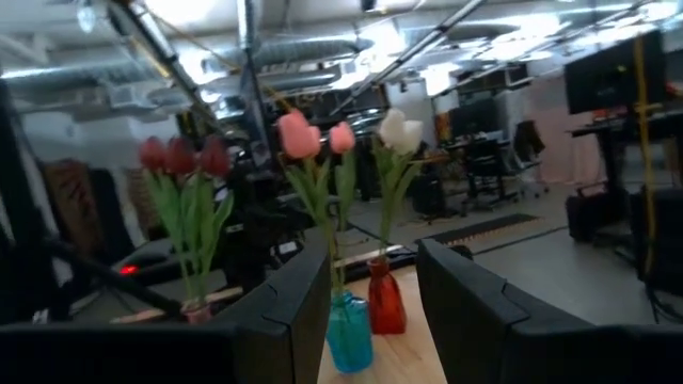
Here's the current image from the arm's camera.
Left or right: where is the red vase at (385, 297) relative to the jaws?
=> It's right for the red vase at (385, 297).
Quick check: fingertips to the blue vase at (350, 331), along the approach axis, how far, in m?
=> 0.255 meters along the approach axis.
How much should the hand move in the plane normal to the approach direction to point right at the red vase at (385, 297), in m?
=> The gripper should go 0.051 meters right and 0.273 meters down.
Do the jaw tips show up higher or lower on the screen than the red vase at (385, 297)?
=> The jaw tips are higher in the photo.
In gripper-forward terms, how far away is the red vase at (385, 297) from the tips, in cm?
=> Around 33.8 centimeters forward.
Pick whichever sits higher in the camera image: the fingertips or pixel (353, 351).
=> The fingertips are higher in the camera image.
